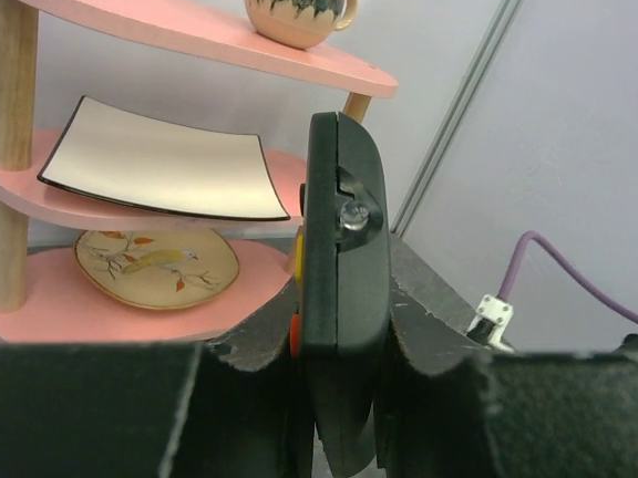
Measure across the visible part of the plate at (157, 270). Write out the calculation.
Real size ≈ 18.5 cm
Edge pixels: (84, 271), (239, 268)
Size in the image = √((239 − 84)² + (271 − 268)²) = 155 px
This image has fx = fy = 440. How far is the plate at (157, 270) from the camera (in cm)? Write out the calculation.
Depth = focal length × real size ÷ size in the image = 440 × 18.5 ÷ 155 = 52.5 cm
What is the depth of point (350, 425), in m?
0.085
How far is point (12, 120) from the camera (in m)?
0.352
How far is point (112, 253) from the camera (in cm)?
55.5
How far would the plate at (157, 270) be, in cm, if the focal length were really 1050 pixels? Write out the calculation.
Depth = focal length × real size ÷ size in the image = 1050 × 18.5 ÷ 155 = 125.3 cm
